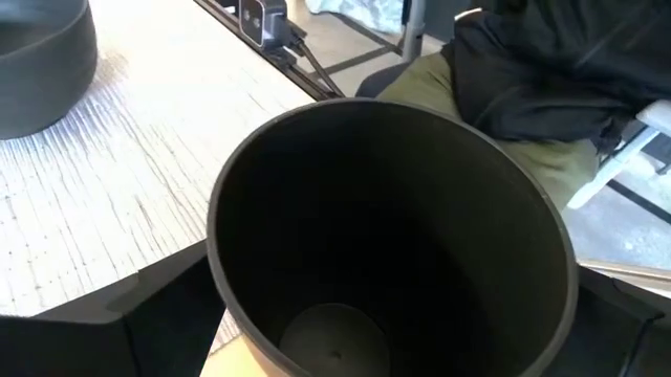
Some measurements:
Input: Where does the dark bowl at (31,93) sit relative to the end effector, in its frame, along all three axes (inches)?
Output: 7.7 inches left, 1.6 inches up, 4.5 inches forward
